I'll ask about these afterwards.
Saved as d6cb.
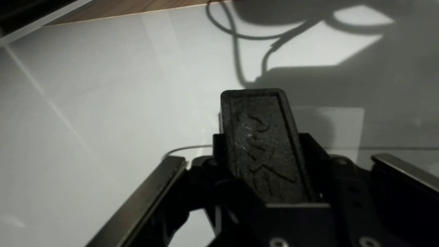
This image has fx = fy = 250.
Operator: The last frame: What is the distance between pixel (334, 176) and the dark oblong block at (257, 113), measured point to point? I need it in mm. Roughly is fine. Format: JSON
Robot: {"answer_mm": 70}
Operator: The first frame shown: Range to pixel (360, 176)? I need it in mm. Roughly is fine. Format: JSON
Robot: {"answer_mm": 110}
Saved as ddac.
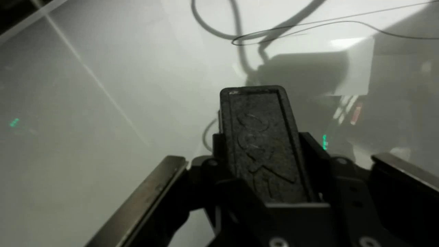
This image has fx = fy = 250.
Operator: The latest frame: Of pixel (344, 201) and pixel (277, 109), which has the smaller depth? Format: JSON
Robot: {"answer": "pixel (344, 201)"}
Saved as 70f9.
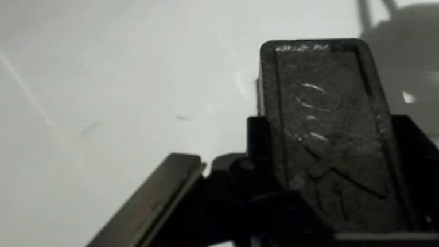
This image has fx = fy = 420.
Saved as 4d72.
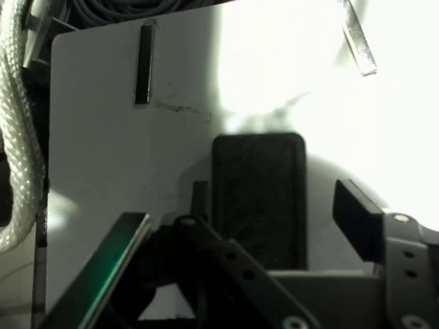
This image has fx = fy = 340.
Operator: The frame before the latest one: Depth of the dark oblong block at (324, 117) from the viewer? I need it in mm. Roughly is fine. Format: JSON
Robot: {"answer_mm": 151}
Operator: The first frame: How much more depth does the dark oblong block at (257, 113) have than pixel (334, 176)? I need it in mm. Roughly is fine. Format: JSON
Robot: {"answer_mm": 59}
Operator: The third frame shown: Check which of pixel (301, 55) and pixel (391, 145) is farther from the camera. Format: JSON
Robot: {"answer": "pixel (301, 55)"}
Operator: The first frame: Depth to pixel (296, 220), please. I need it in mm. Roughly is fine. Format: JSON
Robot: {"answer_mm": 89}
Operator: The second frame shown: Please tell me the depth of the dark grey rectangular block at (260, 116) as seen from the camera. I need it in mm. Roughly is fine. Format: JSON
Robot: {"answer_mm": 165}
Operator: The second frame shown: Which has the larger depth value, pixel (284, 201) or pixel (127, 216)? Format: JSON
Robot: {"answer": "pixel (284, 201)"}
